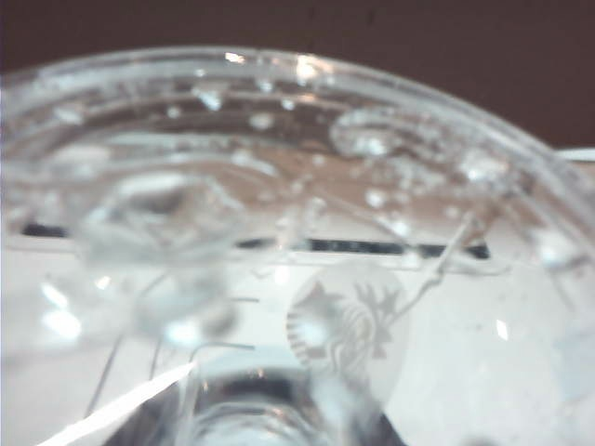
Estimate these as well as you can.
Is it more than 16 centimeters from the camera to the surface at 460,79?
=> Yes.
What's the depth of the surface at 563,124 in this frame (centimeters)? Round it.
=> 39
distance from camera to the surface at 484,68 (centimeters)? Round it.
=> 36
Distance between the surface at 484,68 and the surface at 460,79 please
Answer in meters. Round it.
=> 0.02
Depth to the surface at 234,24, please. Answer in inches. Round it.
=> 14
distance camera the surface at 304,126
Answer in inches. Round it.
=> 19
